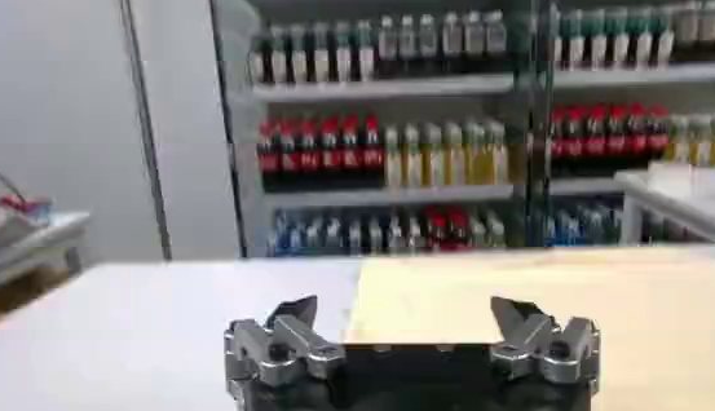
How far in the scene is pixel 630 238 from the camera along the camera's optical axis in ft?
4.060

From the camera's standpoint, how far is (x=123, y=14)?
1950 mm

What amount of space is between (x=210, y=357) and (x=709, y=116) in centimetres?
166.5

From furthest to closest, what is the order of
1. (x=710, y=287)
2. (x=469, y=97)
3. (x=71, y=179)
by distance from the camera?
(x=71, y=179)
(x=469, y=97)
(x=710, y=287)

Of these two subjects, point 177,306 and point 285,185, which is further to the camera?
point 285,185

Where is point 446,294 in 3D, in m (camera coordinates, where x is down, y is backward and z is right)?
(0.122, -0.585, 0.124)

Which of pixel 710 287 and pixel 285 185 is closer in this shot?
pixel 710 287

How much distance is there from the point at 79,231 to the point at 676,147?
5.969 ft

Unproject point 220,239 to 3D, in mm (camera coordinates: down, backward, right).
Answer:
(170, -2162, -678)

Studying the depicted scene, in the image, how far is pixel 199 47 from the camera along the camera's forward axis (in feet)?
6.438

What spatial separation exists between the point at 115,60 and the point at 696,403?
2327 millimetres

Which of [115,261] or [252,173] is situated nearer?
[252,173]

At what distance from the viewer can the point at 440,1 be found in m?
1.570

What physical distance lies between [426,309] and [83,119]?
7.013 ft

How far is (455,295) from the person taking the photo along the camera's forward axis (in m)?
0.579

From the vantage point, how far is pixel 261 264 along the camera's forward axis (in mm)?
731

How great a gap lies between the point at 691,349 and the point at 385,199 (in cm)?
105.2

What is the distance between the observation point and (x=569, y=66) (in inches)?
53.92

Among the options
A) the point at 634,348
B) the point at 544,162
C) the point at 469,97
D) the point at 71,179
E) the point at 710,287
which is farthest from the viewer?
the point at 71,179

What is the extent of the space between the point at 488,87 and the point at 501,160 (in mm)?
247

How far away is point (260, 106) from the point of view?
1719 mm

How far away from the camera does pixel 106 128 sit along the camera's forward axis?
2081 millimetres

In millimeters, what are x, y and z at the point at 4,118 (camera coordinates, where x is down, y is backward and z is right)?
(-416, -2109, -1679)
